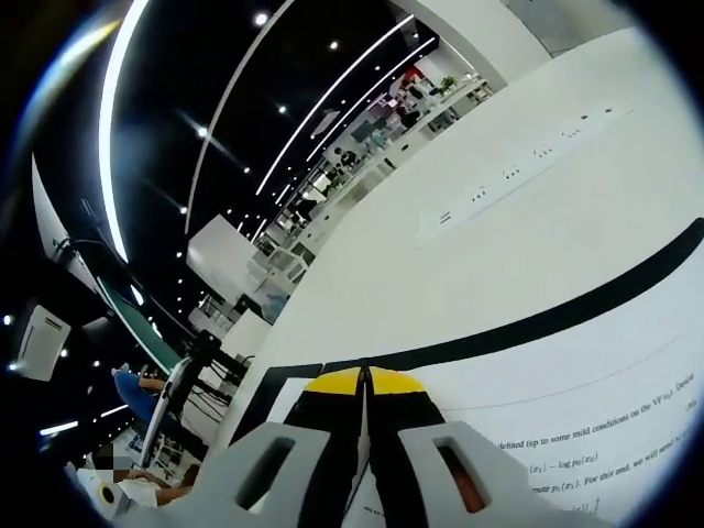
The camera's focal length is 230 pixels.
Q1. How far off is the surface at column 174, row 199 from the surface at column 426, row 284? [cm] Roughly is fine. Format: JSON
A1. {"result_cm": 419}

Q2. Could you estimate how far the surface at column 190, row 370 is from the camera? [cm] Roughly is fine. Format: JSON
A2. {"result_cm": 33}

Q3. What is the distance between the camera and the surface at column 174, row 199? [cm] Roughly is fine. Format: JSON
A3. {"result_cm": 276}

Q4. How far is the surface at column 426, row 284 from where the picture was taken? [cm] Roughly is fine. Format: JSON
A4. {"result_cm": 18}

